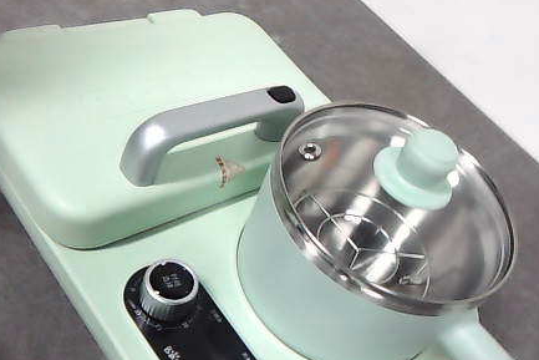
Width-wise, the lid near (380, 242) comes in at 102 millimetres.
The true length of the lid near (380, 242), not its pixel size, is 153 millimetres.
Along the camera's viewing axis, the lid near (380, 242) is 397 millimetres out.
